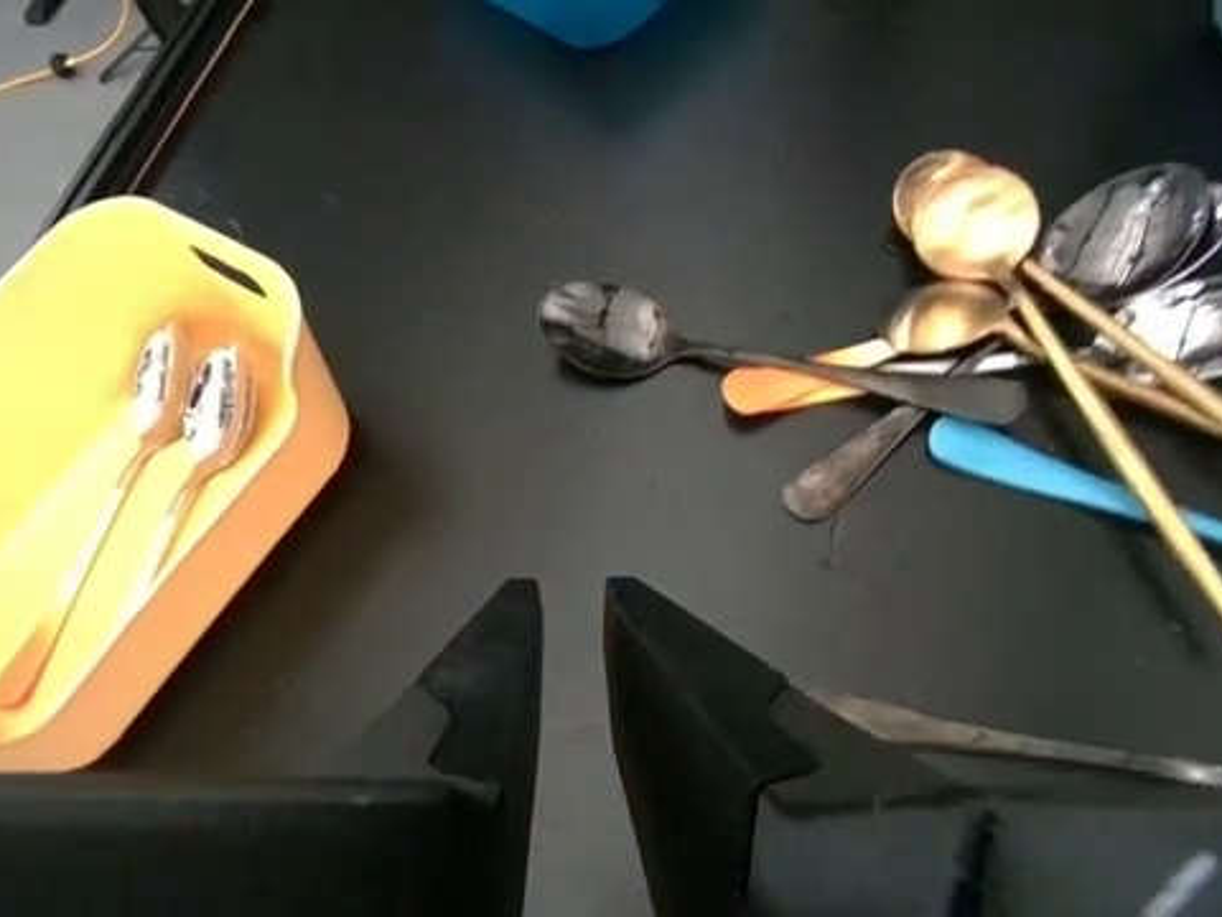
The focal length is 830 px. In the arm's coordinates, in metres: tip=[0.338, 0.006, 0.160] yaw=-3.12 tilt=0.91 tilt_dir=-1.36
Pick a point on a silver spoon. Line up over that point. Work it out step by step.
Silver spoon: pixel (612, 332)
Spot straight below the gripper: (657, 801)
Offset right in the picture ≈ 0.000 m
Offset up in the picture ≈ 0.161 m
Picture right, in the arm's axes = (cos(yaw), sin(yaw)) = (cos(-3.12), sin(-3.12)) = (-1.000, -0.022)
Picture up, in the arm's axes = (-sin(yaw), cos(yaw)) = (0.022, -1.000)
Move = offset right · picture right + offset up · picture up = 0.000 · (-1.000, -0.022) + 0.161 · (0.022, -1.000) = (0.004, -0.161) m
Target = tip + move = (0.338, 0.006) + (0.004, -0.161) = (0.342, -0.155) m
Distance to move = √(0.004² + (-0.161)²) = 0.161 m
Lined up to begin with (within 0.02 m)? 0.161 ≥ 0.02, so no
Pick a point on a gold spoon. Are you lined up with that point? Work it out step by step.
Gold spoon: pixel (164, 357)
Spot straight below the gripper: (657, 801)
Offset right in the picture ≈ -0.190 m
Offset up in the picture ≈ 0.182 m
Picture right, in the arm's axes = (cos(yaw), sin(yaw)) = (cos(-3.12), sin(-3.12)) = (-1.000, -0.022)
Picture up, in the arm's axes = (-sin(yaw), cos(yaw)) = (0.022, -1.000)
Move = offset right · picture right + offset up · picture up = -0.190 · (-1.000, -0.022) + 0.182 · (0.022, -1.000) = (0.194, -0.178) m
Target = tip + move = (0.338, 0.006) + (0.194, -0.178) = (0.532, -0.172) m
Distance to move = √(0.194² + (-0.178)²) = 0.263 m
Lined up (within 0.02 m)? 0.263 ≥ 0.02, so no
